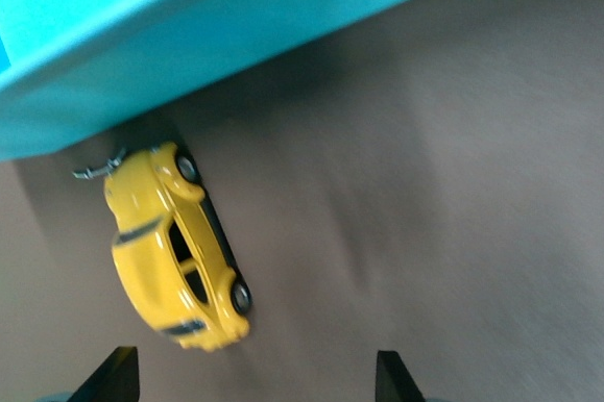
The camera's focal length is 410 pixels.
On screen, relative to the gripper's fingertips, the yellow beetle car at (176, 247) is higher.
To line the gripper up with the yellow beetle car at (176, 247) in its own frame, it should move 3.9 cm to the left and 4.7 cm up.
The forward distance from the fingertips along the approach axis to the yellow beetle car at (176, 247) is 2.7 cm.
